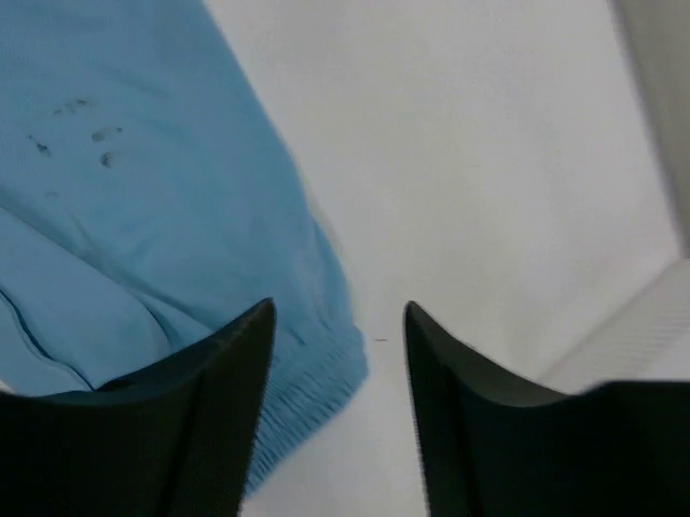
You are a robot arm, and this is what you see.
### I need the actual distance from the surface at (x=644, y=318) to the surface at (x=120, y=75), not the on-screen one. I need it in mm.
Approximately 475 mm

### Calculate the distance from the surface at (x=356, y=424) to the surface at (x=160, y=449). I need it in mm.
Approximately 299 mm

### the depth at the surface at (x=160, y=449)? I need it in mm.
Approximately 62 mm

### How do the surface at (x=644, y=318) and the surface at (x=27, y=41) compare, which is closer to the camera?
The surface at (x=27, y=41)

